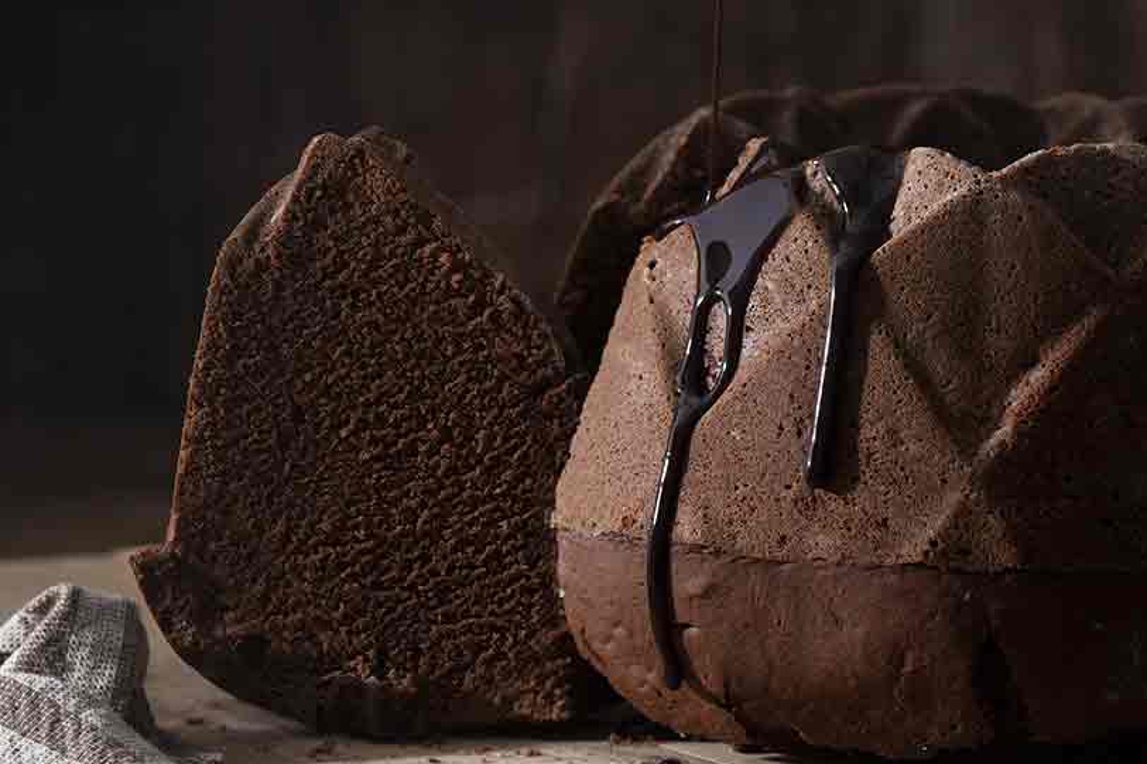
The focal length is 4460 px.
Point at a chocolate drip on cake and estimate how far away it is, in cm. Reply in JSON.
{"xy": [709, 362], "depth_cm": 78.7}
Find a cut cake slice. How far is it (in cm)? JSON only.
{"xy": [370, 466], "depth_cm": 86.1}
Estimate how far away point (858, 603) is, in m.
0.758
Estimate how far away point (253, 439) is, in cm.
86.1
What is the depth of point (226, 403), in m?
0.861
